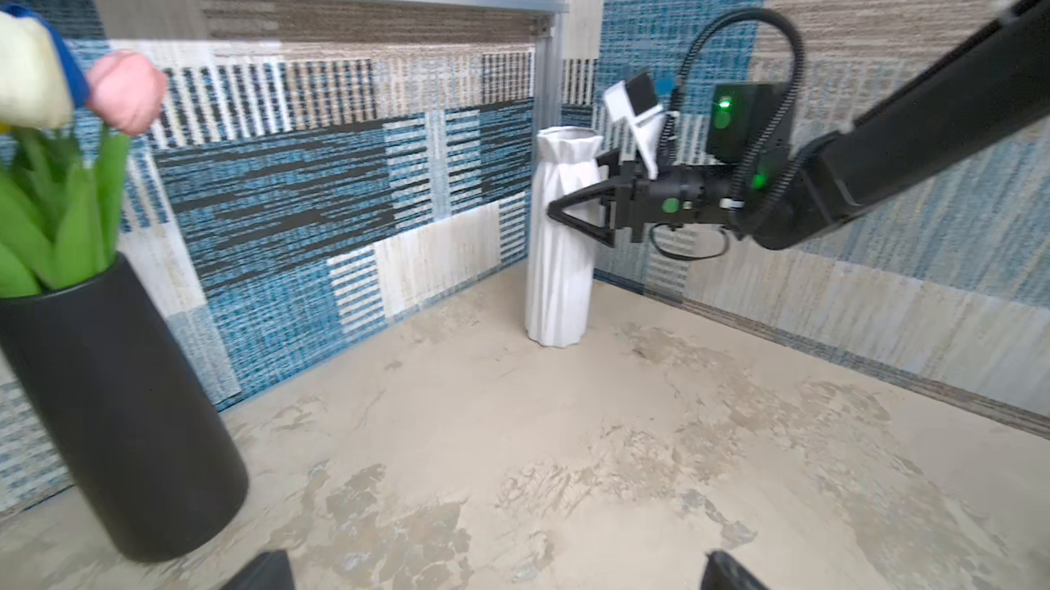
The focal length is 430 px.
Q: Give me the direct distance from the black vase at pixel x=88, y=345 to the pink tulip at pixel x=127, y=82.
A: 146 mm.
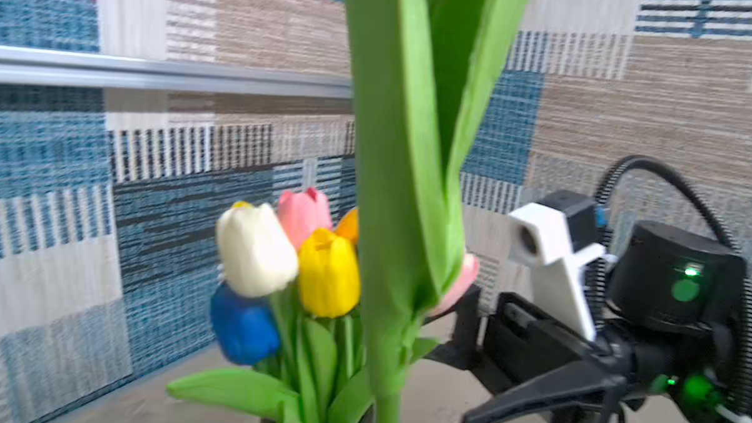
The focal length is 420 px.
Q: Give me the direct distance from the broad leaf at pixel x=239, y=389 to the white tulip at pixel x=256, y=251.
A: 66 mm.
